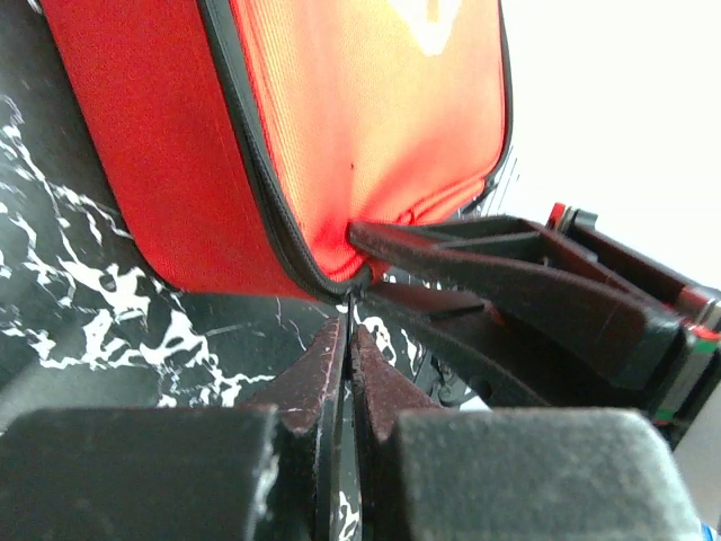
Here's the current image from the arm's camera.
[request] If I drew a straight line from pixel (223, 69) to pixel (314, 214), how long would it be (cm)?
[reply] about 5.4 centimetres
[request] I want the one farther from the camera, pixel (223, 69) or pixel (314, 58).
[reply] pixel (314, 58)
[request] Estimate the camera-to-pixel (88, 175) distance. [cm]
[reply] about 17.4 centimetres
